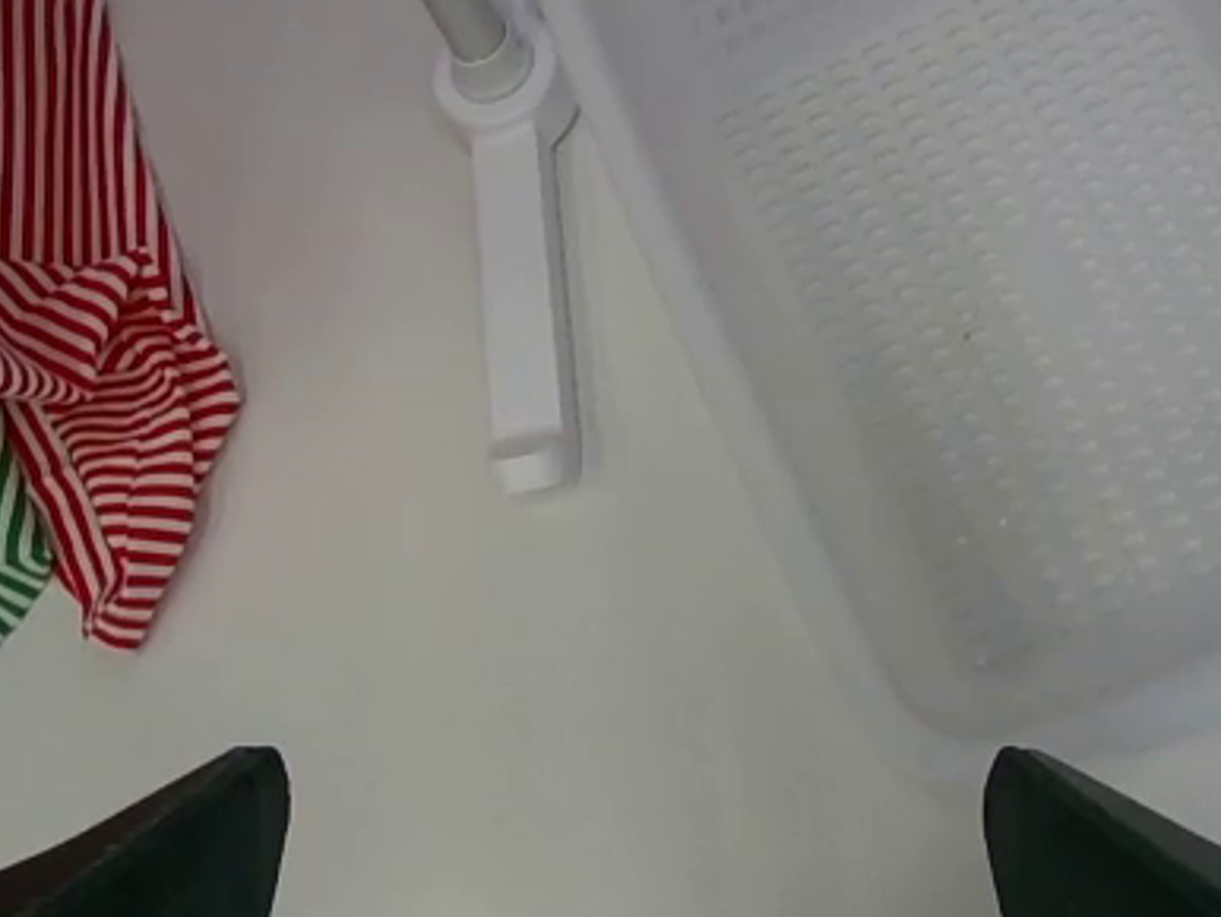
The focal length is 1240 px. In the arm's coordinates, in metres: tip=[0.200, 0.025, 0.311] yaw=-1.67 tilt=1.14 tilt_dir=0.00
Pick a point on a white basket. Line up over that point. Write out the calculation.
White basket: at (1143, 222)
Going straight down, the gripper lands at: (838, 890)
Offset right in the picture ≈ 0.127 m
Offset up in the picture ≈ 0.241 m
Picture right, in the arm's axes = (cos(yaw), sin(yaw)) = (cos(-1.67), sin(-1.67)) = (-0.099, -0.995)
Picture up, in the arm's axes = (-sin(yaw), cos(yaw)) = (0.995, -0.099)
Move = offset right * picture right + offset up * picture up = 0.127 * (-0.099, -0.995) + 0.241 * (0.995, -0.099) = (0.227, -0.150) m
New position = tip + move = (0.200, 0.025) + (0.227, -0.150) = (0.427, -0.125) m
Length of the move = sqrt(0.227^2 + (-0.150)^2) = 0.272 m
Already lined up (within 0.02 m)? 0.272 >= 0.02, so no
